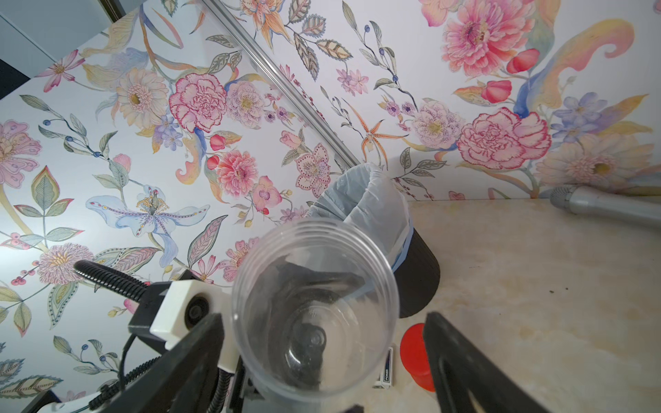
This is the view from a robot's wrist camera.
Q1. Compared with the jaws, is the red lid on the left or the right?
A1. right

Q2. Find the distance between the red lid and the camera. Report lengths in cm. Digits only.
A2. 32.7

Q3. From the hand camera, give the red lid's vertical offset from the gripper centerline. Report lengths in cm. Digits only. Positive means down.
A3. +23.4

